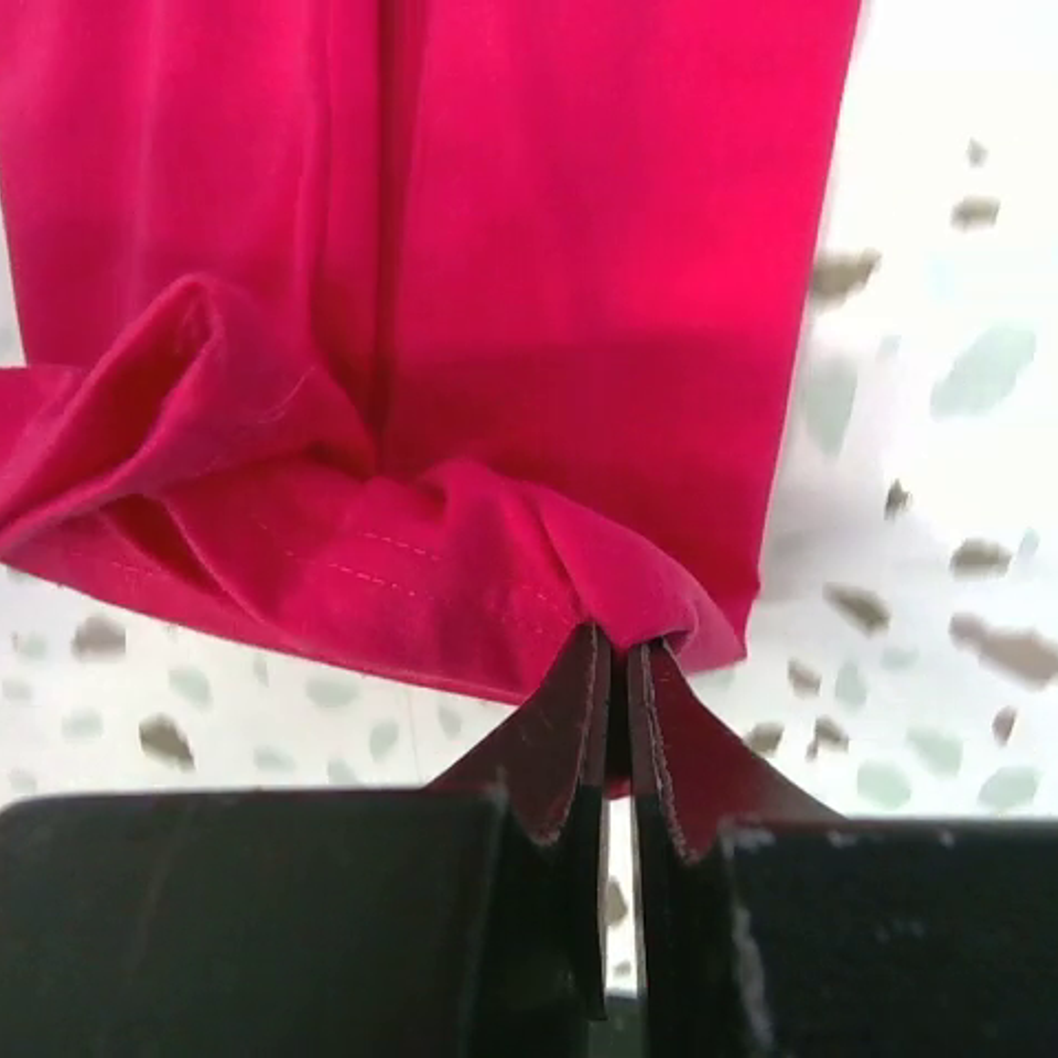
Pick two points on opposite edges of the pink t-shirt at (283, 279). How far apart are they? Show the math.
Actual size ~ 20.8 cm
Endpoints: (5, 229), (792, 371)
Size in pixels = sqrt((792 - 5)**2 + (371 - 229)**2) = 800 px
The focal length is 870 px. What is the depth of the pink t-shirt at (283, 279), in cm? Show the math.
Distance = focal length * actual size / size in pixels = 870 * 20.8 / 800 = 22.6 cm
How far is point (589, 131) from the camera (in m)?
0.193
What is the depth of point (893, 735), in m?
0.230
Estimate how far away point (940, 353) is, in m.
0.198
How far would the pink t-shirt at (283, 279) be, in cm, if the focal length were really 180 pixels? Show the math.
Distance = focal length * actual size / size in pixels = 180 * 20.8 / 800 = 4.7 cm
